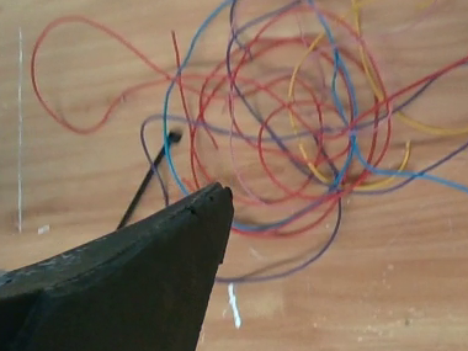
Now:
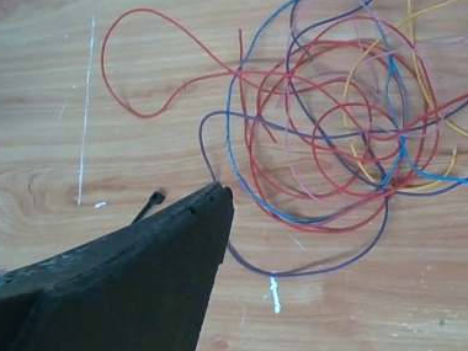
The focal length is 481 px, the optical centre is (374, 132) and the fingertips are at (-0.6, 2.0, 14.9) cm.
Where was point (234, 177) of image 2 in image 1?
[179, 190]
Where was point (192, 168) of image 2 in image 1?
[137, 182]
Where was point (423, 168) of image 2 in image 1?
[376, 164]
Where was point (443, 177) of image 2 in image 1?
[398, 173]
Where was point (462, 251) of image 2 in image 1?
[422, 247]
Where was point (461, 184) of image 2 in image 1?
[416, 178]
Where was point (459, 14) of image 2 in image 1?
[405, 1]
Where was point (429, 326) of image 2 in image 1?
[394, 327]
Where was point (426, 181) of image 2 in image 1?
[381, 178]
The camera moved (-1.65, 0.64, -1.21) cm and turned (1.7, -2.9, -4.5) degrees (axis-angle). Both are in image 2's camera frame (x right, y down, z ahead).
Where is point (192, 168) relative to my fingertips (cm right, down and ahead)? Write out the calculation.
Match in image 1: (137, 182)
Lens distortion: small
Corrected for the turn = (137, 182) rotated by (-1.7, 2.9, 4.5) degrees = (162, 178)
Parallax in x = 162 - 192 = -30 px
Pixels from centre = 162 - 374 = -212 px
Depth = (focal length · move right - pixels from centre · move ahead) / parallax = (481 · (-1.65) - (-212) · (-1.21)) / (-30) = (-793.65 - 256.52) / (-30) = -1050.17 / (-30) = 35.0 cm
Right of the camera = (x - centre x) · depth / focal length = (192 - 374) · 35.0 / 481 = -13.2 cm
Down from the camera = (y - centre y) · depth / focal length = (168 - 132) · 35.0 / 481 = 2.6 cm
From the fingertips = (right, down, depth) - fingertips = (-13.2, 2.6, 35.0) - (-0.6, 2.0, 14.9) = (-12.6, 0.6, 20.1) cm
Between the fingers? no
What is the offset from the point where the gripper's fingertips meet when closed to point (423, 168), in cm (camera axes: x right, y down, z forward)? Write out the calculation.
Match in image 1: (376, 164)
Lens distortion: small
Corrected for the turn = (376, 164) rotated by (-1.7, 2.9, 4.5) degrees = (397, 179)
Parallax in x = 397 - 423 = -26 px
Pixels from centre = 397 - 374 = 23 px
Depth = (focal length · move right - pixels from centre · move ahead) / parallax = (481 · (-1.65) - 23 · (-1.21)) / (-26) = (-793.65 - (-27.83)) / (-26) = -765.82 / (-26) = 29.5 cm
Right of the camera = (x - centre x) · depth / focal length = (423 - 374) · 29.5 / 481 = 3.0 cm
Down from the camera = (y - centre y) · depth / focal length = (168 - 132) · 29.5 / 481 = 2.2 cm
From the fingertips = (right, down, depth) - fingertips = (3.0, 2.2, 29.5) - (-0.6, 2.0, 14.9) = (3.6, 0.2, 14.6) cm
Between the fingers? no
